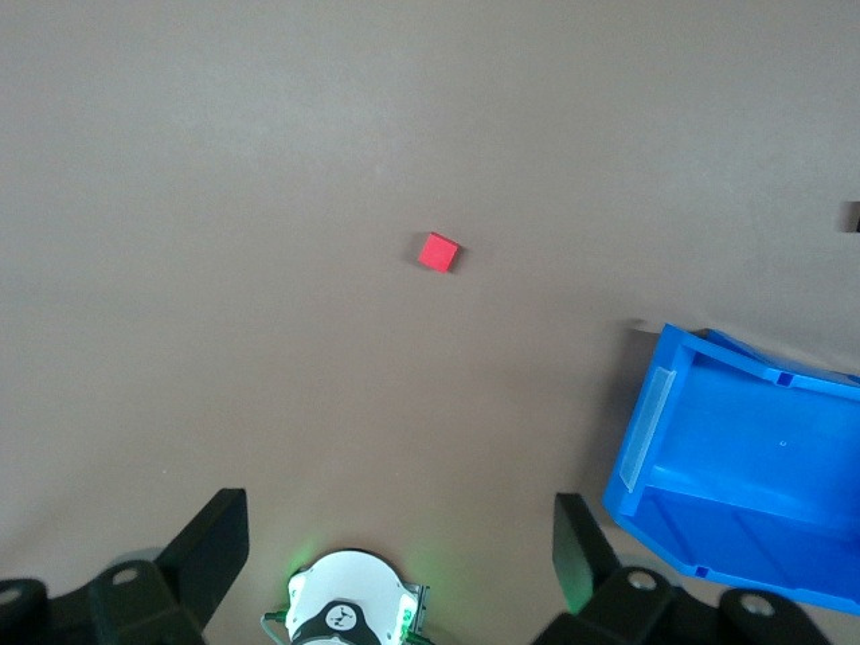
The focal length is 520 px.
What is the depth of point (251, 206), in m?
0.637
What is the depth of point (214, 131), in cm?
61.8
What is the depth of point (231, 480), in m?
0.730
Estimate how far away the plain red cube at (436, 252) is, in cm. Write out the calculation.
True span ≈ 3.8 cm
Endpoints: (424, 246), (453, 260)
Span in the image = √((453 − 424)² + (260 − 246)²) = 32 px
Depth = focal length × true span ÷ span in the image = 520 × 3.8 ÷ 32 = 61.8 cm
